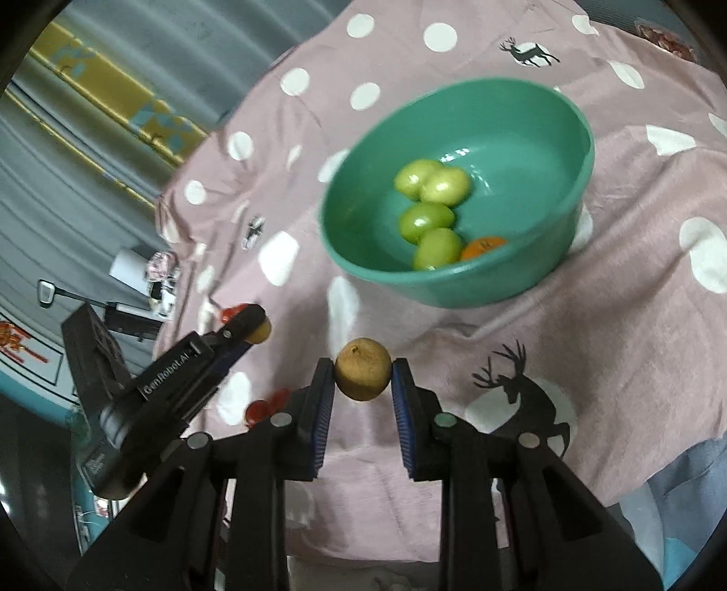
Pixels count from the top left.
If the green bowl at x=523, y=142 were shoved to the left across the picture, would it head toward the middle or the edge?
Answer: the middle
Should the photographer's focus distance for the yellow fruit at x=362, y=372 be set farther or nearer compared with that for the red tomato at x=256, y=407?
Answer: nearer
